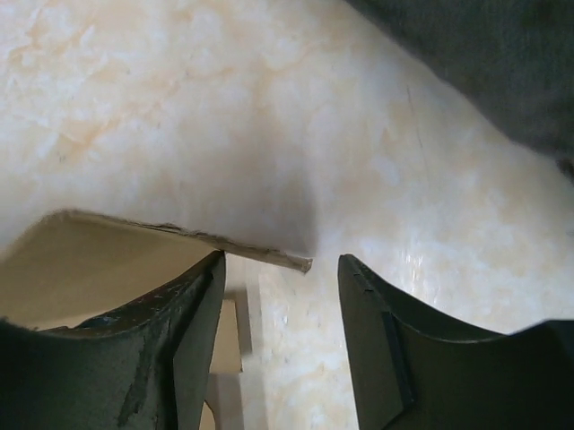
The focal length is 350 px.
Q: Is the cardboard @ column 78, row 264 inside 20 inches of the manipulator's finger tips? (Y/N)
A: Y.
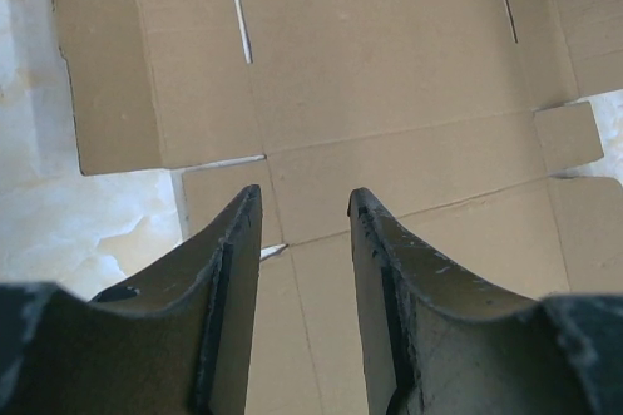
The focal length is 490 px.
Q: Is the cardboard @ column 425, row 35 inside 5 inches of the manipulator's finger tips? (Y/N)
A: N.
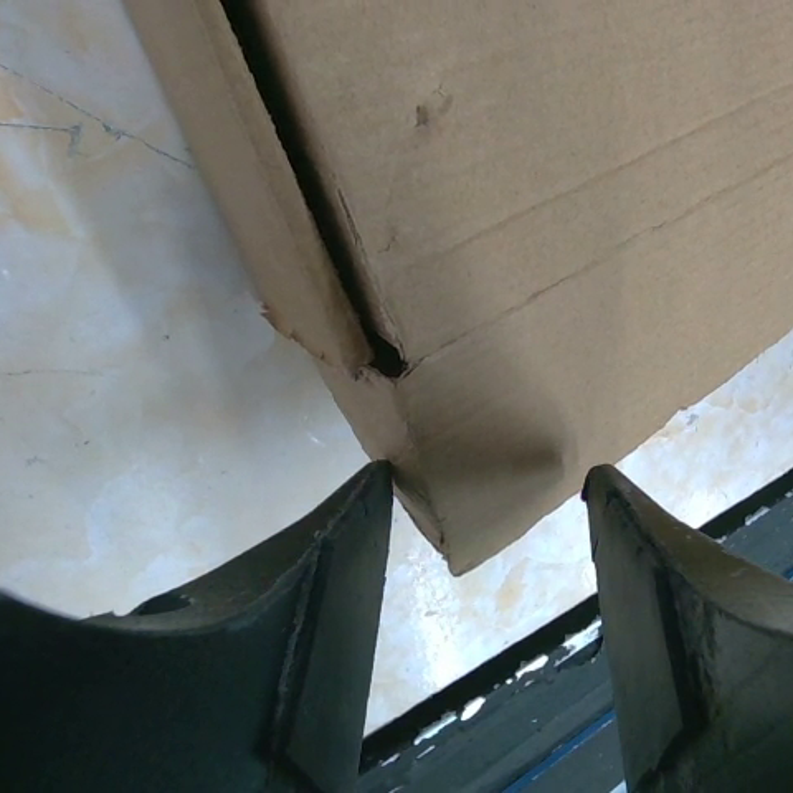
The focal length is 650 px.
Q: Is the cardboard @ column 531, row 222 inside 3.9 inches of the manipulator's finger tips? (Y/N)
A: Y.
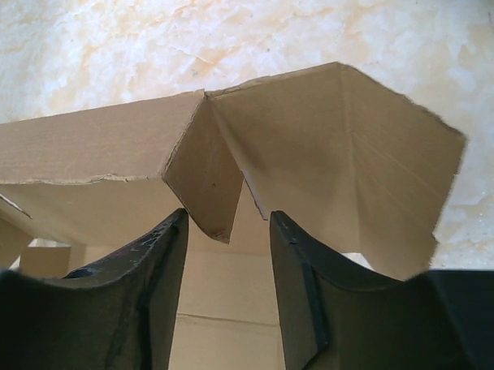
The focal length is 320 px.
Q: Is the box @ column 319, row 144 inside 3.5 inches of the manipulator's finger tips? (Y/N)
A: Y.
